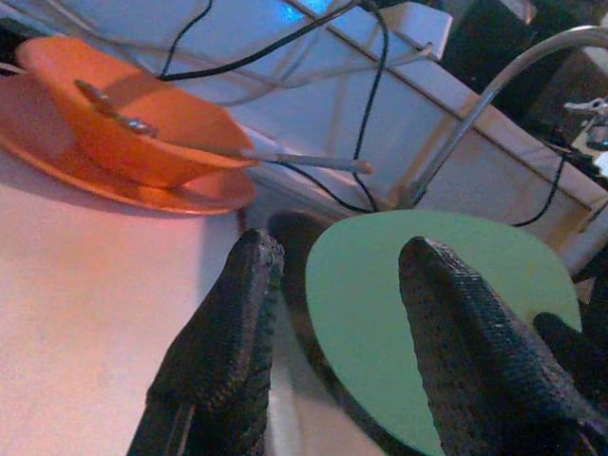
(1) What's the range from the camera to pixel <313, 180>? [inches]
Solution: That's 22in.
(2) Say the depth of the utensil at <304, 160>. [inches]
Solution: It's about 12in away.
(3) is pixel <43, 311> closer than 20in to the camera
Solution: Yes
(4) Tell me how far into the scene pixel <279, 78> sits, measured from the camera. [inches]
Solution: Depth: 19in.
(5) the depth at pixel <303, 416>? [inches]
Solution: 8in from the camera.
(6) Range to pixel <304, 22>? [inches]
Solution: It's about 18in away.
(7) Looking at this photo, would you say pixel <197, 196> is nearer to the camera than pixel <398, 54>?
Solution: Yes
